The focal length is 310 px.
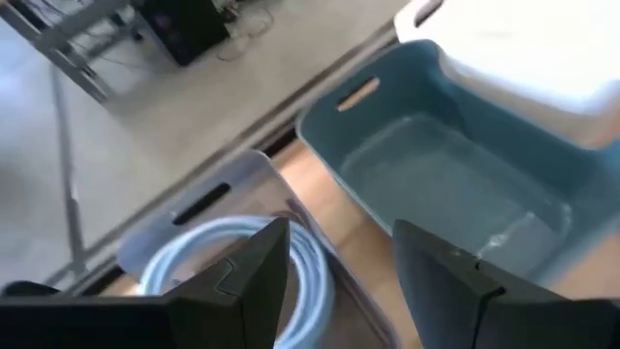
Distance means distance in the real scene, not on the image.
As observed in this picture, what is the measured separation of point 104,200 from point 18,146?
1.276 meters

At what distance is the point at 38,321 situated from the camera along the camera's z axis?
0.036m

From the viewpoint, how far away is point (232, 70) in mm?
2139

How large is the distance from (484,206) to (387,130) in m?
0.121

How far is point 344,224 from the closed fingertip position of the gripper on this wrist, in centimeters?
18.6

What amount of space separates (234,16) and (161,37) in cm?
68.9

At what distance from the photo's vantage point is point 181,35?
2.137 meters

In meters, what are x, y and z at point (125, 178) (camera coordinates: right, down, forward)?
(-1.072, 0.009, 1.784)

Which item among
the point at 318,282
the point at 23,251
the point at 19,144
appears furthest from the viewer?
the point at 19,144

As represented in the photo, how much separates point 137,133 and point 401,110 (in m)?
2.097

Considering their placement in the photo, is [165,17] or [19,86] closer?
[165,17]

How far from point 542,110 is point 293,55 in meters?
1.991

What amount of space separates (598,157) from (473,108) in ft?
0.310

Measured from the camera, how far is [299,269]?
0.211 metres

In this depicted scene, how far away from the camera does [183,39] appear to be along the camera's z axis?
215.5cm

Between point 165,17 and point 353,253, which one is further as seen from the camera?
point 165,17

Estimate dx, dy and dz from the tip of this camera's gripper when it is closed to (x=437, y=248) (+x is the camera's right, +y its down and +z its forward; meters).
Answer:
(0.022, -0.001, -0.029)

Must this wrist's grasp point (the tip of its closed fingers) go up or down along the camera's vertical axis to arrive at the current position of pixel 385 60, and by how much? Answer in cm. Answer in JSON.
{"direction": "up", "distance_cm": 12.5}

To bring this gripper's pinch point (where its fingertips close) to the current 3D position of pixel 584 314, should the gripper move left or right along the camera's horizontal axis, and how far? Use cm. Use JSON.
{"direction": "right", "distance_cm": 2.4}

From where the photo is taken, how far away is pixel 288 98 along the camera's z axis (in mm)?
1798

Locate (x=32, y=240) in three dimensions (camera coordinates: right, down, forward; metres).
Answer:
(-1.538, 0.349, 1.703)

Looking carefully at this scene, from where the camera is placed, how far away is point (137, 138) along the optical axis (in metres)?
1.976

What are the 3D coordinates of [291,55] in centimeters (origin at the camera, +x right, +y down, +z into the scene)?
(-14.1, -79.7, 205.6)

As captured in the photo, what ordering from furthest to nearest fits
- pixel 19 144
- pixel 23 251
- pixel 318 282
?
pixel 19 144 > pixel 23 251 > pixel 318 282

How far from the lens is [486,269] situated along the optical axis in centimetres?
6.9

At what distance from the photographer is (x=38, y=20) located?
216.0 centimetres

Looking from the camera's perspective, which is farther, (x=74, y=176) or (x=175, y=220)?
(x=74, y=176)
